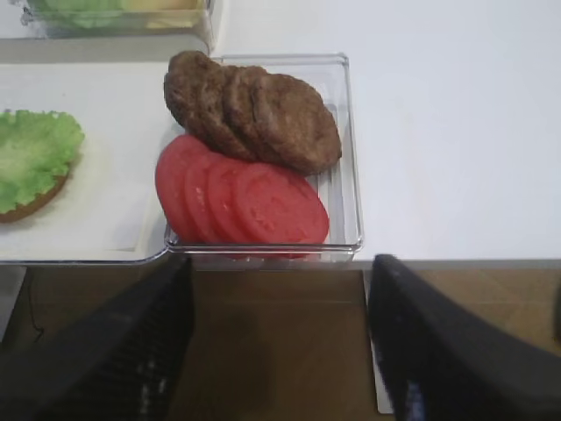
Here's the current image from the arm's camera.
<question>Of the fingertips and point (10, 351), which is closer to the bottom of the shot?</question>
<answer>point (10, 351)</answer>
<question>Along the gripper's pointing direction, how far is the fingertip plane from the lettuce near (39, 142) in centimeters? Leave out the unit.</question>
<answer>26.5</answer>
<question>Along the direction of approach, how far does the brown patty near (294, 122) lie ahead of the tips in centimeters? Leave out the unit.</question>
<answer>23.9</answer>
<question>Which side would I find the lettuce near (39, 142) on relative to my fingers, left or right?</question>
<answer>left</answer>
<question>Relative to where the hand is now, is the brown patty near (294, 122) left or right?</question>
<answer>right</answer>
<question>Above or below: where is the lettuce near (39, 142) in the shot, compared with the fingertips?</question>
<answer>above</answer>
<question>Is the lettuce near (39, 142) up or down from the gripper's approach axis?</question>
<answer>down</answer>
